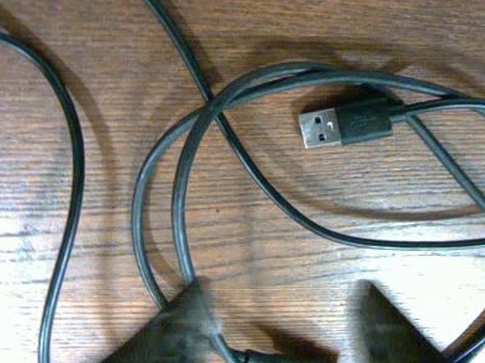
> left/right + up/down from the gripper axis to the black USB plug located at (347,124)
right 2.0 centimetres and up 2.3 centimetres
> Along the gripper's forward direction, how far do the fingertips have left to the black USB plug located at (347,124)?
about 5.5 centimetres
